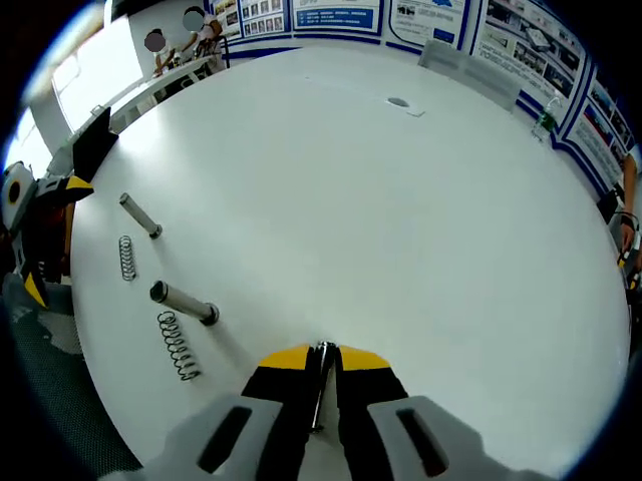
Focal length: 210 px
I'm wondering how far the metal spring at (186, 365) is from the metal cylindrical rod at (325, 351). The estimated distance from the metal spring at (186, 365) to the metal cylindrical rod at (325, 351) is 10.1 cm.
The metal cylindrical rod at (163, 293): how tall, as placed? The metal cylindrical rod at (163, 293) stands 5.8 cm high.
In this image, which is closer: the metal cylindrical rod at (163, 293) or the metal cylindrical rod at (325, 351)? Looking at the metal cylindrical rod at (163, 293) and the metal cylindrical rod at (325, 351), the camera sits closer to the metal cylindrical rod at (163, 293).
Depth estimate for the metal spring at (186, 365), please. The estimated depth of the metal spring at (186, 365) from the camera is 10.9 cm.
